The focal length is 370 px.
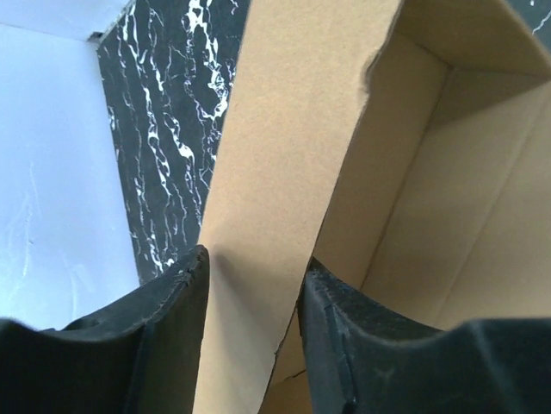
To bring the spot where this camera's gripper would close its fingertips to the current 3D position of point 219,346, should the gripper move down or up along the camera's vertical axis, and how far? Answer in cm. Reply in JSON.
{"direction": "down", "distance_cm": 3.5}

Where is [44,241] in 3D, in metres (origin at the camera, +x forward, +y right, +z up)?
(0.511, -0.330, -0.049)

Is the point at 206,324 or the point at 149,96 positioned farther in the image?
the point at 149,96

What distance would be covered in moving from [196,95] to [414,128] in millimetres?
268

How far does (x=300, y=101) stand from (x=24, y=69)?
599mm

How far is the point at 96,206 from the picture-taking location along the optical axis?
0.574 metres

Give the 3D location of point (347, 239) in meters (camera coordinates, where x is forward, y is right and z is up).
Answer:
(0.248, 0.047, -0.021)

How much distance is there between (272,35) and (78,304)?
21.17 inches

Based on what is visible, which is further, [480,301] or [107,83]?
[107,83]

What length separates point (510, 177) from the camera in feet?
0.779

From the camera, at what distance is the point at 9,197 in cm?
49.1

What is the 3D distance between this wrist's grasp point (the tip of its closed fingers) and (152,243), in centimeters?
40.9

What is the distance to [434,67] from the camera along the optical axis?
0.240 meters

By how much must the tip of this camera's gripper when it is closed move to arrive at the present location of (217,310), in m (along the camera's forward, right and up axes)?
(-0.007, -0.012, -0.021)

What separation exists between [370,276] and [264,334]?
0.192 meters

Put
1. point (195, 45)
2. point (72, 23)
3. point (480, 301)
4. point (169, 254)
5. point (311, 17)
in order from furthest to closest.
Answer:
1. point (72, 23)
2. point (169, 254)
3. point (195, 45)
4. point (480, 301)
5. point (311, 17)

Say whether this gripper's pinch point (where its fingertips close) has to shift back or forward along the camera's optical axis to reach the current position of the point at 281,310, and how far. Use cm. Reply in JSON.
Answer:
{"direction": "back", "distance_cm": 2.5}

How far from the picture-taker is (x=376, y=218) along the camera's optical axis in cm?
27.3

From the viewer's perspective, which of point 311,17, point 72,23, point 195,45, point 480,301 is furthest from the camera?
point 72,23

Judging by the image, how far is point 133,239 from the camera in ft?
1.824

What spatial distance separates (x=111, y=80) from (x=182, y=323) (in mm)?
571

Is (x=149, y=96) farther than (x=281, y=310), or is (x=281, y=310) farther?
(x=149, y=96)

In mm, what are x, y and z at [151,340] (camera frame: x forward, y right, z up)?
(65, -22, -24)

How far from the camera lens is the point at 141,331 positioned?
0.066 meters

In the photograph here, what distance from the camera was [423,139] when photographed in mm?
270

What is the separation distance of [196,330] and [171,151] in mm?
395

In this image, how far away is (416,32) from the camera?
0.196 m
